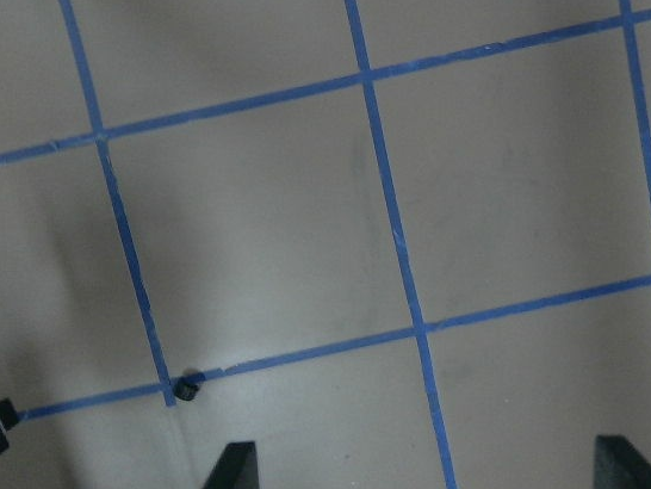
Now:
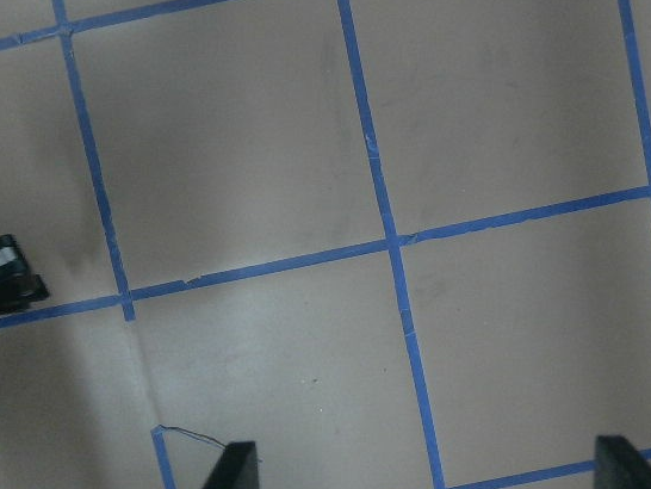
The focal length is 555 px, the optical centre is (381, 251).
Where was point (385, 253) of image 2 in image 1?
[413, 339]
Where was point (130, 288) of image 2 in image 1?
[170, 376]
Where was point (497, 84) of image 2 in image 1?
[518, 181]
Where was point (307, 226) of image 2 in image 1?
[338, 316]
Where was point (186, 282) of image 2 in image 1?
[224, 369]
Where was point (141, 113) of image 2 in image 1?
[178, 214]
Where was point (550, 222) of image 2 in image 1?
[567, 308]
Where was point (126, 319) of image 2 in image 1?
[167, 404]
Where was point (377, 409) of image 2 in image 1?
[406, 481]
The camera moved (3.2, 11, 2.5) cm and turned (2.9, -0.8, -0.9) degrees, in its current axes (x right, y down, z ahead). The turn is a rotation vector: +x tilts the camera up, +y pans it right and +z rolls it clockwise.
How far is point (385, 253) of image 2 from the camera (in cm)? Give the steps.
In image 1: (413, 339)
Lens distortion: small
Without the rotation = (413, 339) rotated by (-2.9, 0.8, 0.9) degrees = (419, 369)
Parallax in y = 369 − 253 = 116 px
Pixels from centre = 369 − 251 = 118 px
Depth = (focal length × move down − pixels from centre × move ahead) ÷ parallax = (555 × 11 − 118 × 2.5) ÷ 116 = (6105 − 295) ÷ 116 = 5810 ÷ 116 = 50.1 cm
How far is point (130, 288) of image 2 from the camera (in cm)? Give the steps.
In image 1: (170, 376)
Lens distortion: small
Without the rotation = (170, 376) rotated by (-2.9, 0.8, 0.9) degrees = (174, 402)
Parallax in y = 402 − 288 = 114 px
Pixels from centre = 402 − 251 = 151 px
Depth = (focal length × move down − pixels from centre × move ahead) ÷ parallax = (555 × 11 − 151 × 2.5) ÷ 114 = (6105 − 377.5) ÷ 114 = 5727.5 ÷ 114 = 50.2 cm
